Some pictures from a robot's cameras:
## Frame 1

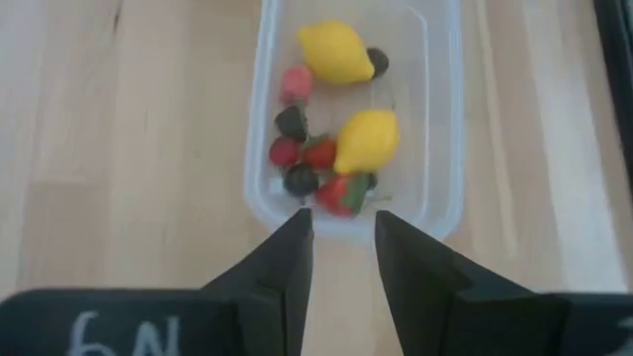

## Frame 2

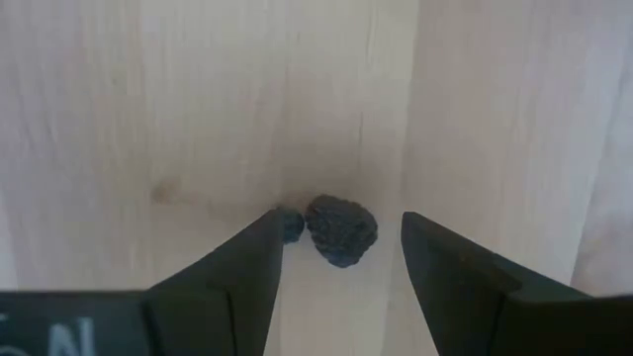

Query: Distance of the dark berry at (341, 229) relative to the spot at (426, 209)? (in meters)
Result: It's about 0.04 m.
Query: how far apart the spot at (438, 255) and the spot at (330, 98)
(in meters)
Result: approx 0.07 m
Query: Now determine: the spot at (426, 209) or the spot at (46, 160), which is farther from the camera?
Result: Farther: the spot at (426, 209)
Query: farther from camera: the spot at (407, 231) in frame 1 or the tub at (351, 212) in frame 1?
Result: Looks like the tub at (351, 212) in frame 1.
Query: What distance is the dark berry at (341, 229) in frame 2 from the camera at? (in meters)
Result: The camera is 0.12 m from the dark berry at (341, 229) in frame 2.
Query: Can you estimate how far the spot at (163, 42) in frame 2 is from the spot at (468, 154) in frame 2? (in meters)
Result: Around 0.12 m.
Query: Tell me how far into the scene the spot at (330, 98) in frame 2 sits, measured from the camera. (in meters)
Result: The camera is 0.12 m from the spot at (330, 98) in frame 2.
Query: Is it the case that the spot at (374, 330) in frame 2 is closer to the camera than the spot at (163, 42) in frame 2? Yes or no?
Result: no
